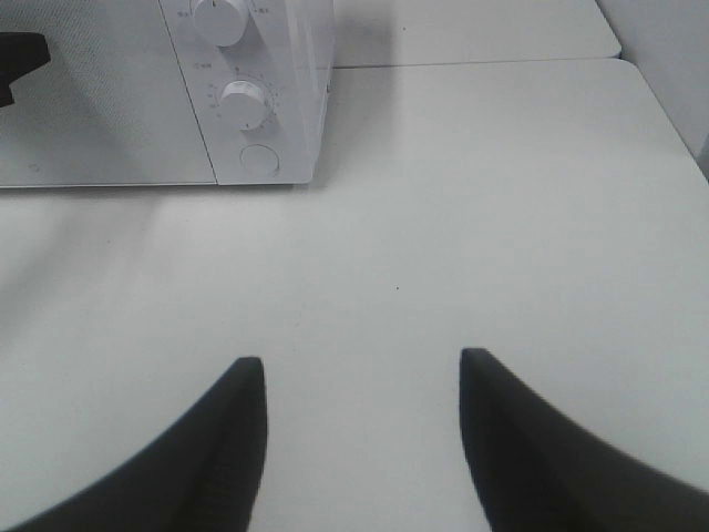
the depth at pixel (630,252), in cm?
The camera is 47.5 cm from pixel (630,252).
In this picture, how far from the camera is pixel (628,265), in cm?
Roughly 46.6 cm from the viewpoint.
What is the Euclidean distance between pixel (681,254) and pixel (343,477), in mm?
About 335 mm, straight-line.
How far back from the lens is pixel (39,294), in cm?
Depth: 47.5 cm.
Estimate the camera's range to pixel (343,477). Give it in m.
0.358 m, roughly.
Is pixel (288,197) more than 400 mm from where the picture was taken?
Yes.
